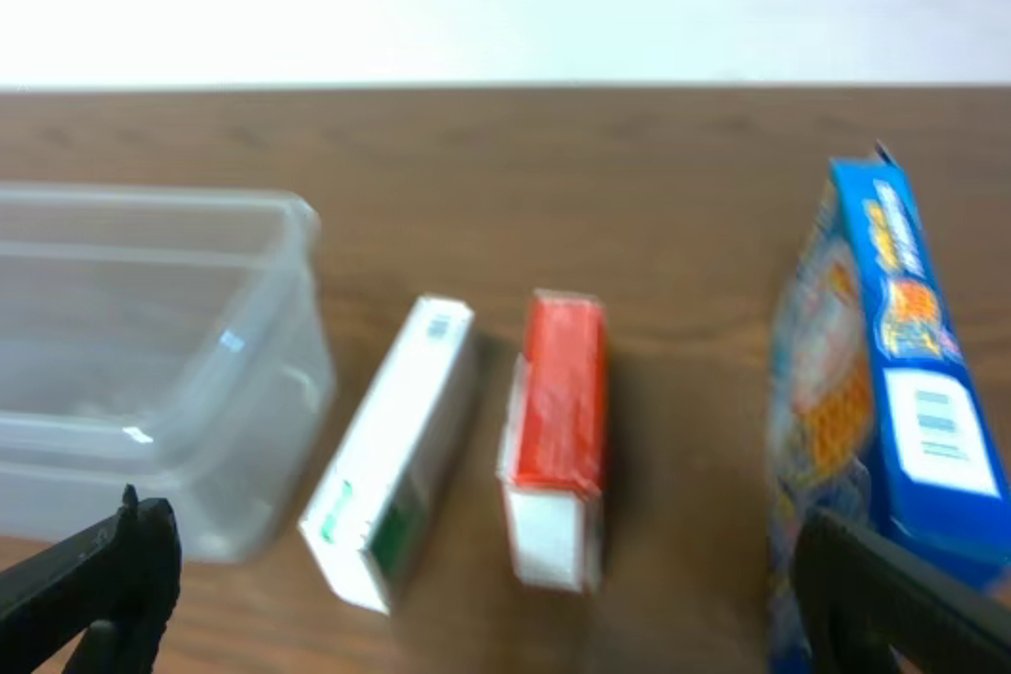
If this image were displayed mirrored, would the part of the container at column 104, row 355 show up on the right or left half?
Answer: right
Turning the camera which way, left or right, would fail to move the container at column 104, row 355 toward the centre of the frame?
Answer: right
